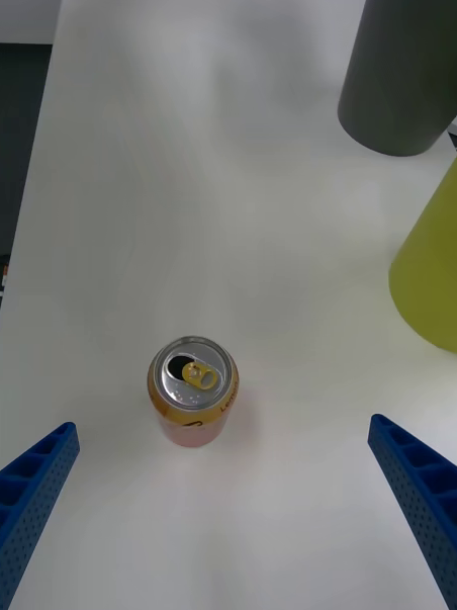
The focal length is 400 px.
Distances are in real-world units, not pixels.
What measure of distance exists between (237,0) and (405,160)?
472 mm

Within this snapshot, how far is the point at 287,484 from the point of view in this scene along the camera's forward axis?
36.0cm

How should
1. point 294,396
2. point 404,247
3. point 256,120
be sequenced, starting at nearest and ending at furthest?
point 294,396, point 404,247, point 256,120

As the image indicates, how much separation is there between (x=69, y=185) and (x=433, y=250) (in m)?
0.425

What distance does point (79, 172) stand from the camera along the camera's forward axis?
20.10 inches

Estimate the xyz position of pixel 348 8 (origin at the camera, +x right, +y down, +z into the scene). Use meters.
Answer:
(0.240, -0.595, 0.805)

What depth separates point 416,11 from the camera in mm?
435

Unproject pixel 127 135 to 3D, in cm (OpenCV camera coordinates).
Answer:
(-14.0, -23.6, 55.4)

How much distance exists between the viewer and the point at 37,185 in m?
0.493

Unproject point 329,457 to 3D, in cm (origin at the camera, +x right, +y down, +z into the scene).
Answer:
(9.6, 14.6, 37.5)

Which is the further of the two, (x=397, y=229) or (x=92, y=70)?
(x=92, y=70)

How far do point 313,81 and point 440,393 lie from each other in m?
0.539

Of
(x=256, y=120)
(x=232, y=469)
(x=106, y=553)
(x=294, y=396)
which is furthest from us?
(x=256, y=120)

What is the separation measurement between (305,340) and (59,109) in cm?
47.0

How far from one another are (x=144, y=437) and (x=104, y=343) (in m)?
0.104

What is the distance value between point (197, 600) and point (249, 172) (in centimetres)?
48.4

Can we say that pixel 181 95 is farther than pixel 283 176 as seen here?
Yes

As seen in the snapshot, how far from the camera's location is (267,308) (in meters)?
0.448

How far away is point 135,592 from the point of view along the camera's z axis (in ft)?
0.996

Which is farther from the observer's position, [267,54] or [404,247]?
[267,54]

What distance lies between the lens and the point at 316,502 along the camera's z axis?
355 mm

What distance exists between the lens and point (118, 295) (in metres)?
0.431

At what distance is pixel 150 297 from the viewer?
0.435 m
